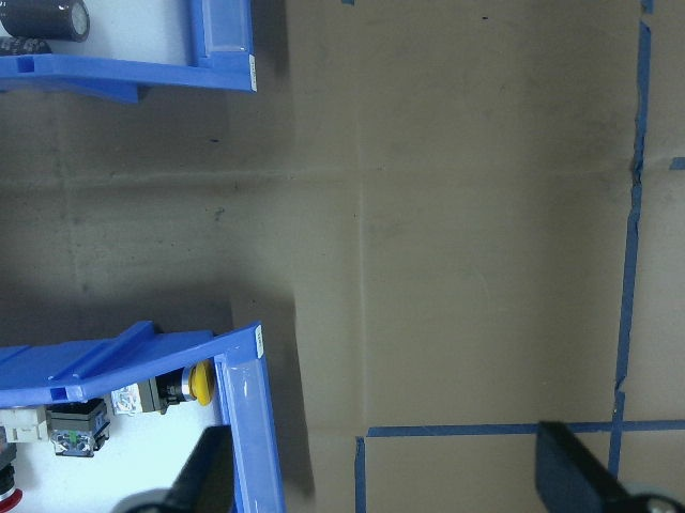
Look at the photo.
<question>I'd like the distance from the camera to the point at (61, 190).</question>
<answer>Approximately 0.426 m.</answer>
<question>Quick one: depth of the point at (416, 270)?</question>
<answer>Approximately 0.434 m.</answer>
<question>Looking at this photo, what's the depth of the point at (522, 251)?</question>
<answer>Approximately 0.430 m.</answer>
<question>In the actual world, the point at (184, 128) is how far from the point at (414, 145)?</question>
<answer>Approximately 0.193 m.</answer>
<question>Calculate the distance from the point at (522, 251) to the point at (524, 379).</question>
<answer>Approximately 0.120 m.</answer>
<question>Say the depth of the point at (414, 145).</question>
<answer>Approximately 0.415 m.</answer>
